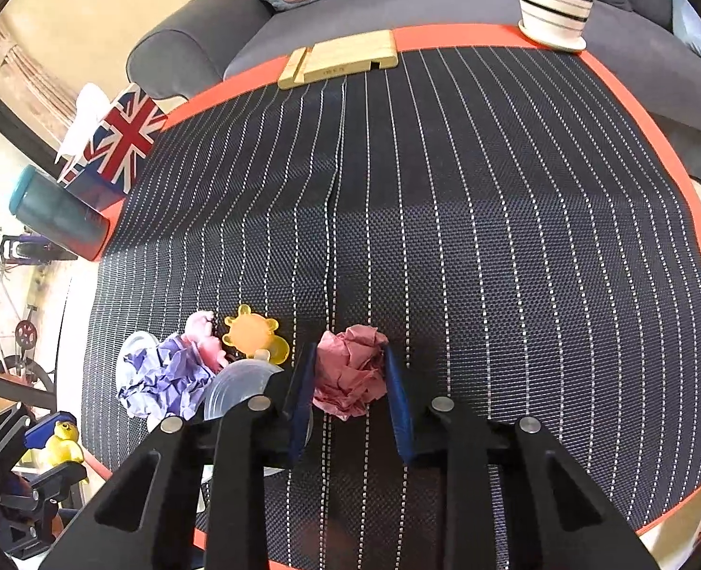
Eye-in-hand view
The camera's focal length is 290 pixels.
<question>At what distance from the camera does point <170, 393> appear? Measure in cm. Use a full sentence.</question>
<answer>Point <170, 393> is at a depth of 12.0 cm.</answer>
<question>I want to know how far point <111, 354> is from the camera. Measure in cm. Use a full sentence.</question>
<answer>From where the picture was taken, point <111, 354> is about 20.5 cm away.</answer>
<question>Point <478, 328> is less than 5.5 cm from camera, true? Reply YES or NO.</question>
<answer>NO</answer>
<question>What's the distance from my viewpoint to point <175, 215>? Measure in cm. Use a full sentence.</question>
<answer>The depth of point <175, 215> is 23.3 cm.</answer>
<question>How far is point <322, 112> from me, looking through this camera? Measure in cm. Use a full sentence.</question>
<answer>Measured from the camera, point <322, 112> is 22.3 cm away.</answer>
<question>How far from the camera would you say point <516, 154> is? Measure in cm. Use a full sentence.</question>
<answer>Point <516, 154> has a depth from the camera of 15.8 cm.</answer>
